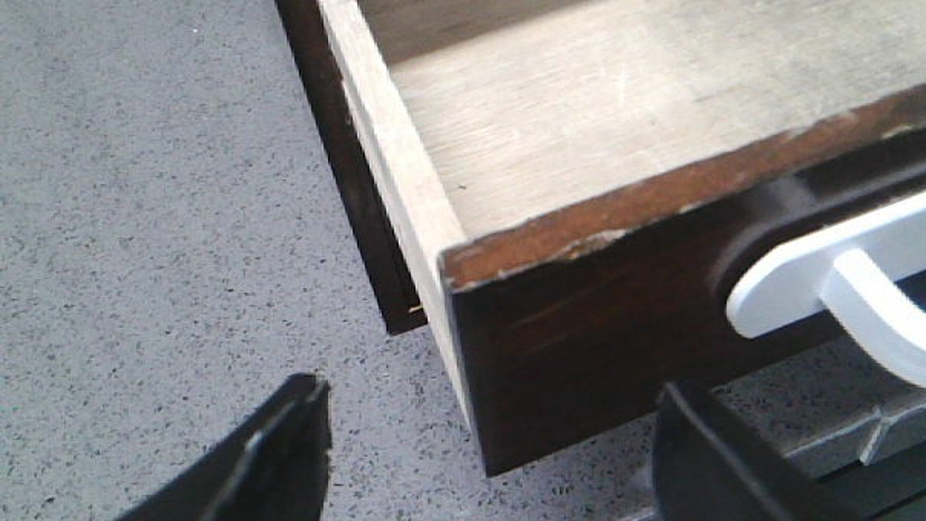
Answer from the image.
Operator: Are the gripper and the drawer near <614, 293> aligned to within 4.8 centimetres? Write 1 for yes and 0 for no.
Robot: 1
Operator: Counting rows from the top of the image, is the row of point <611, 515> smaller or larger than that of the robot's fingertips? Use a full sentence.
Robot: The row number is larger for point <611, 515>.
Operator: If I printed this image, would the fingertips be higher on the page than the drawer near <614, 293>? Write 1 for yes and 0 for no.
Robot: 0.
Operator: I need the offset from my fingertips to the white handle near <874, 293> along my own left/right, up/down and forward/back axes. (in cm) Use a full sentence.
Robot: In the end effector's own frame, reaching the white handle near <874, 293> takes a move of 7.3 centimetres to the right, 0.7 centimetres up and 3.1 centimetres forward.
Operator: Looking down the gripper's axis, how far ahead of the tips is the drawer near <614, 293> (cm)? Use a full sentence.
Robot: Projected onto the approach axis, the distance from the fingertips to the drawer near <614, 293> comes to 2.4 centimetres.
